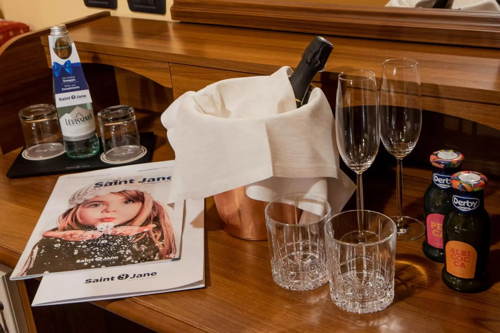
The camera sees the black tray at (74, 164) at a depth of 1.312 m.
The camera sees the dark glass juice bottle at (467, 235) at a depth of 0.918 m.
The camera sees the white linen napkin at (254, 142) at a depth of 0.975 m.
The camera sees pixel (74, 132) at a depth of 1.303 m.
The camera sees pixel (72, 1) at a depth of 1.655 m.
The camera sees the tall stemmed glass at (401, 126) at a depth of 1.013 m.
